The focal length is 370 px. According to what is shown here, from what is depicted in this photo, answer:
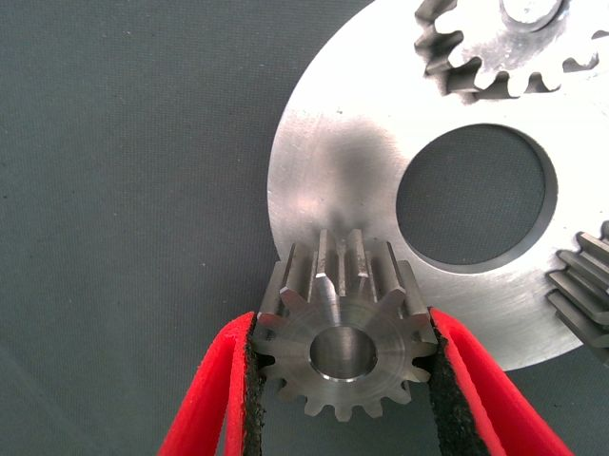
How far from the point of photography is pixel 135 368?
16.2 centimetres

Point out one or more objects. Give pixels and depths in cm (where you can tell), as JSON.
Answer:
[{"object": "carrier pin", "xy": [528, 10]}, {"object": "planetary gear", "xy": [343, 347], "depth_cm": 8.7}, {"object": "silver carrier disc", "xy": [332, 161], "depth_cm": 11.4}]

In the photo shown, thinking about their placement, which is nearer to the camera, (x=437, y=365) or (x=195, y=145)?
(x=437, y=365)

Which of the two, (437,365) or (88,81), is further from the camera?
(88,81)

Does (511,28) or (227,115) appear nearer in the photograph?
(511,28)

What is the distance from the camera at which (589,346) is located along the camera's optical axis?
10.5 cm

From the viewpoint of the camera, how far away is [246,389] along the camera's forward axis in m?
0.073

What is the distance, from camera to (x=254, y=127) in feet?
0.398

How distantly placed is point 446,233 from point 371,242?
0.088 feet

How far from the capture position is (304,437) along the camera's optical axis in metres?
0.166

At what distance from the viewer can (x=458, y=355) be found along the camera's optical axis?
76 mm

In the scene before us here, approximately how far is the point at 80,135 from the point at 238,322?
0.308ft

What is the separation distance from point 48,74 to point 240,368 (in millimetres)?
120

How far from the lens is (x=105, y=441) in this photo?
180mm

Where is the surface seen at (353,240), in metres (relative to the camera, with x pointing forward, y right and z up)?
(0.100, 0.013, -0.002)

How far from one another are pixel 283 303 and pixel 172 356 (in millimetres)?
96

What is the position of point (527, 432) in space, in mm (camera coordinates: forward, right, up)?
(62, 37, -34)

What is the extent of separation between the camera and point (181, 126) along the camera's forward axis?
124 millimetres
